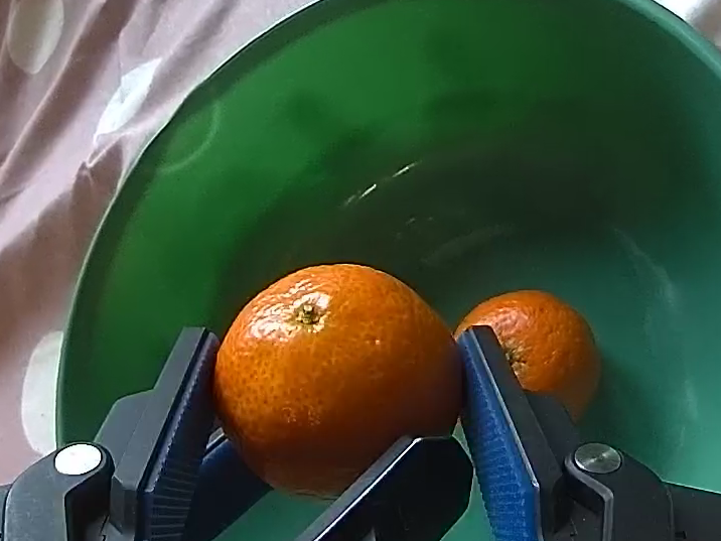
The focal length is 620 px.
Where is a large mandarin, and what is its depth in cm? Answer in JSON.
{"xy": [335, 389], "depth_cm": 9.6}
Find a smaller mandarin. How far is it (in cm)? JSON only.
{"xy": [537, 339], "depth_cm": 14.8}
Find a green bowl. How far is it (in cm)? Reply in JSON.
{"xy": [698, 147], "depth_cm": 13.0}
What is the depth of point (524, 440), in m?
0.082
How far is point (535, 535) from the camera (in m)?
0.069
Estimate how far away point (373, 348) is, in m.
0.099
